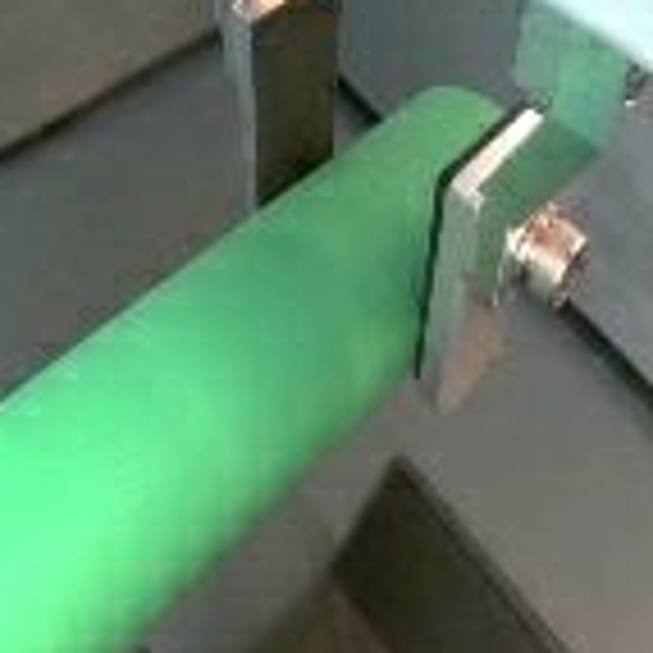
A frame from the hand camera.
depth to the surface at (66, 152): 34 centimetres.
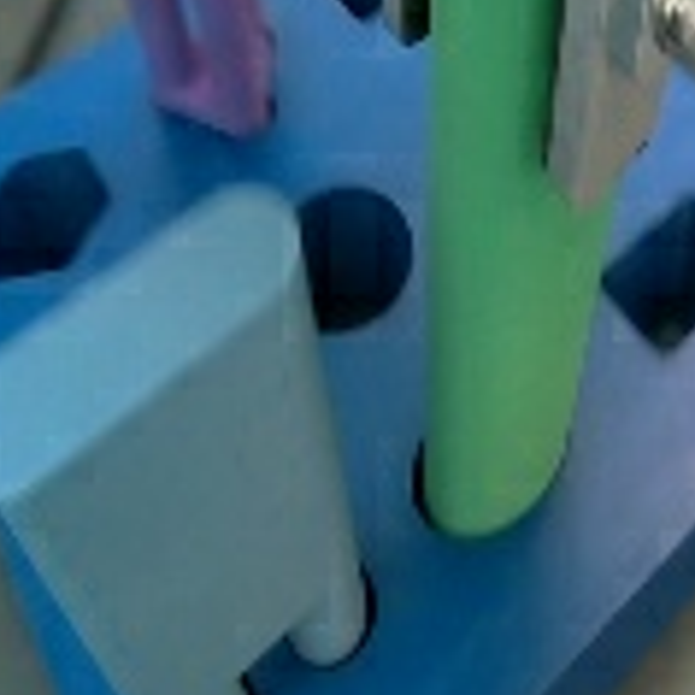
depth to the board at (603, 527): 23 centimetres.
